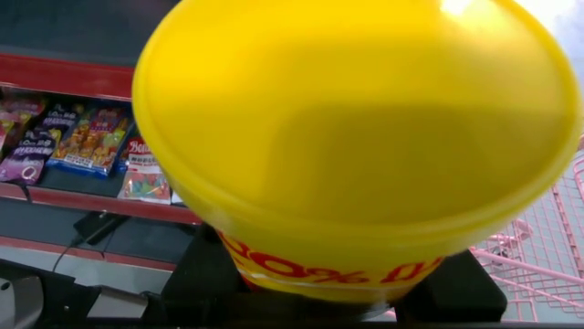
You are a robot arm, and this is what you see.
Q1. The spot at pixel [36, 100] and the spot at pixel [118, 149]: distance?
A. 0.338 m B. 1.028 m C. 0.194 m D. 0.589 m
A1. A

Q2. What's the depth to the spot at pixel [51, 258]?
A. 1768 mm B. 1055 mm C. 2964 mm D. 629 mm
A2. B

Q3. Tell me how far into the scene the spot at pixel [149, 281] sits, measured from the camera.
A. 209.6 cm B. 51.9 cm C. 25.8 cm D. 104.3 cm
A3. D

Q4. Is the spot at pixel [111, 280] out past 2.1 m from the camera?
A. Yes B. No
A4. B

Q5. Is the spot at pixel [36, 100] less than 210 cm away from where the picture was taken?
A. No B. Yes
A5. B

